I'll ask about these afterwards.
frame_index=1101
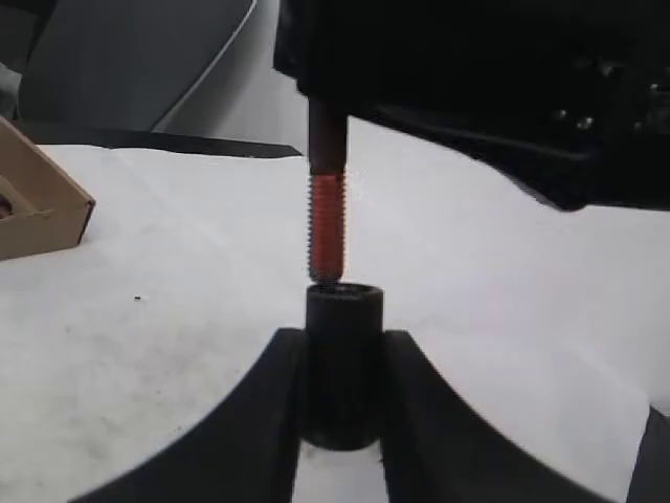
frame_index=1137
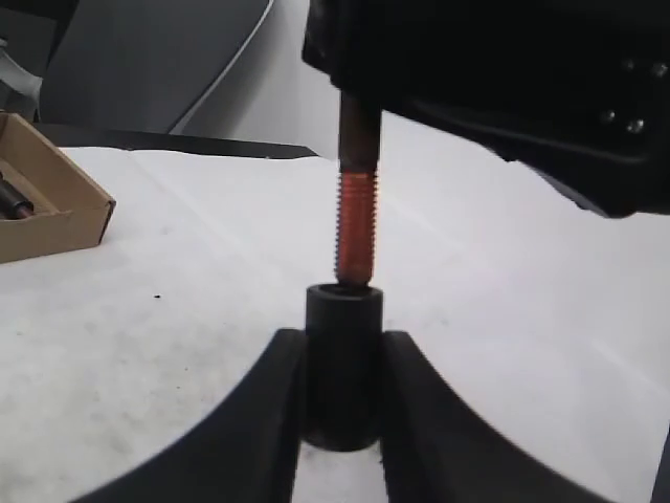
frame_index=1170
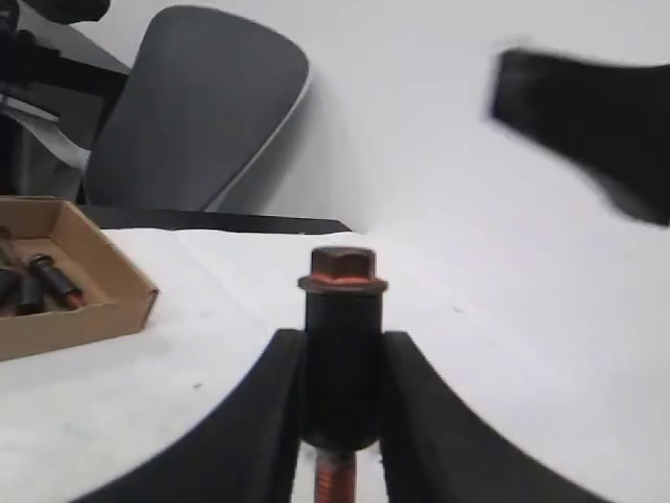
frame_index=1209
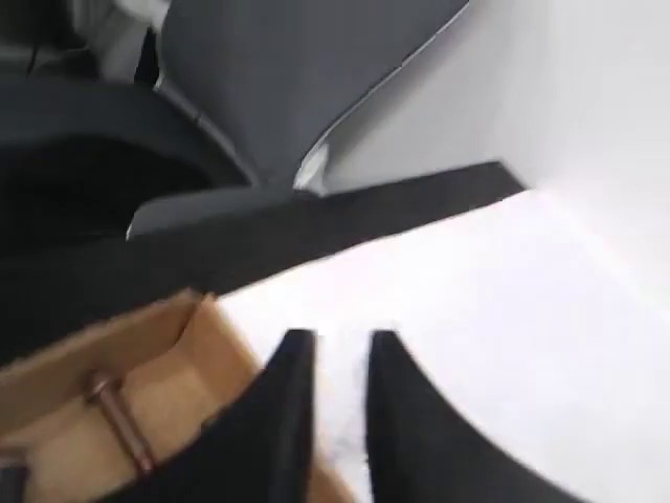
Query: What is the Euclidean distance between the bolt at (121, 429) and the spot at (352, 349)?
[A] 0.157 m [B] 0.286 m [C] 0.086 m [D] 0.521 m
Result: A
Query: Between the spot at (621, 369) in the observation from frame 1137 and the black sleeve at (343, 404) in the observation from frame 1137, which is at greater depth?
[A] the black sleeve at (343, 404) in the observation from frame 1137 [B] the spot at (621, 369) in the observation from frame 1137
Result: B
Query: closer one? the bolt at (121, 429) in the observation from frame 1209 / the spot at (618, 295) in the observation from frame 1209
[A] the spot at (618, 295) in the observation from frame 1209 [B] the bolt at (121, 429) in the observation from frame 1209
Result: B
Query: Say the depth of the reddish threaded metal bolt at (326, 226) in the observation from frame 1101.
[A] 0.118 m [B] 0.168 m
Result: A
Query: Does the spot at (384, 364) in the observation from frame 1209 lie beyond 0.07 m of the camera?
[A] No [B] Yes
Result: B
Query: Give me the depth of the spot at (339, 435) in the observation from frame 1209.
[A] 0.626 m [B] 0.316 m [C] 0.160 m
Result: B
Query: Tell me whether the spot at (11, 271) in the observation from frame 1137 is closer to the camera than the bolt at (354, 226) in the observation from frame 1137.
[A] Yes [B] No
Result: B
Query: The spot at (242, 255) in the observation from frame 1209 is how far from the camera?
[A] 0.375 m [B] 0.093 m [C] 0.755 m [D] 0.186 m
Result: A
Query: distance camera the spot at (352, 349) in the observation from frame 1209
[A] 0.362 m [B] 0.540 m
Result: A
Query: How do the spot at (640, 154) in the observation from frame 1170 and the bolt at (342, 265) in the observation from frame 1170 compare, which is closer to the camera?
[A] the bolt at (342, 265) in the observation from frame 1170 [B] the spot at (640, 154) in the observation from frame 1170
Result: A
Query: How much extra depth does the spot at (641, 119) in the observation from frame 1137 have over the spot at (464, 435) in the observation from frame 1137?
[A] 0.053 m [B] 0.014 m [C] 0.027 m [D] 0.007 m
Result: C
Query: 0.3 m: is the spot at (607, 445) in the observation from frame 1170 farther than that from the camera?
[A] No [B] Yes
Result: B
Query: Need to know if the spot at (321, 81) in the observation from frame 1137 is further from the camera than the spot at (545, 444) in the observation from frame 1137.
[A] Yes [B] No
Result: A
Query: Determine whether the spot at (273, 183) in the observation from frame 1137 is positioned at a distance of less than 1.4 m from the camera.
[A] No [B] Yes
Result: B
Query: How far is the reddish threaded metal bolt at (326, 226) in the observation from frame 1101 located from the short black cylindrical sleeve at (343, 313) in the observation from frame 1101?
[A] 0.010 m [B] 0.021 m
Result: B
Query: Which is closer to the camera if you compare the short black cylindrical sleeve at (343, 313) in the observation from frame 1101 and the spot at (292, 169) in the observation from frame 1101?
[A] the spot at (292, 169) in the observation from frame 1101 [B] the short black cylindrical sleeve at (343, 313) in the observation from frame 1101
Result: B
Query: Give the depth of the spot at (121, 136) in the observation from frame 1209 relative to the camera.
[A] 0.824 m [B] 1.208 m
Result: A
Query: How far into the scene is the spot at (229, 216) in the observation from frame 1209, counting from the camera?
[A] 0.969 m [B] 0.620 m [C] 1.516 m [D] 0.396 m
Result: D
